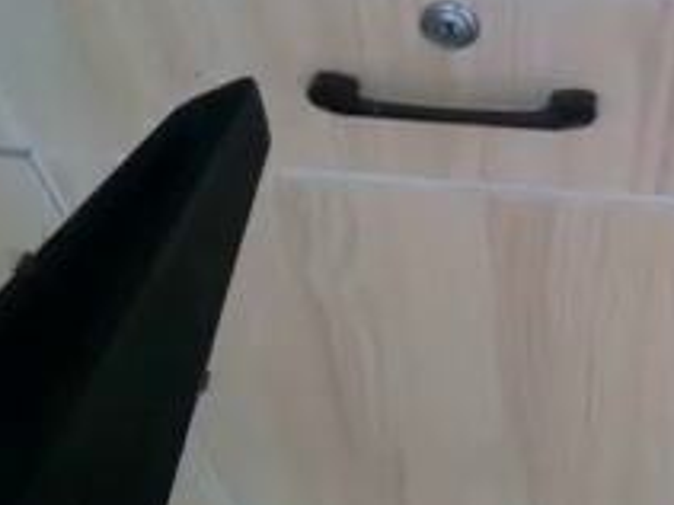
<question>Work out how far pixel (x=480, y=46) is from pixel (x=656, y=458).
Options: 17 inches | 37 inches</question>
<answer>17 inches</answer>
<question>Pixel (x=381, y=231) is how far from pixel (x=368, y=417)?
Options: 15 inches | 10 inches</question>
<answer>10 inches</answer>
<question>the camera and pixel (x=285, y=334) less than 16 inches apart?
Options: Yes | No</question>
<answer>No</answer>
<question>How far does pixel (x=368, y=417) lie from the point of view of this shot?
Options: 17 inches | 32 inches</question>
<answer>32 inches</answer>
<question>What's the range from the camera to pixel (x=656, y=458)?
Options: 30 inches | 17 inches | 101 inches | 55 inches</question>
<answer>30 inches</answer>
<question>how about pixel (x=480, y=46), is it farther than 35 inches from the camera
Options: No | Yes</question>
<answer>No</answer>
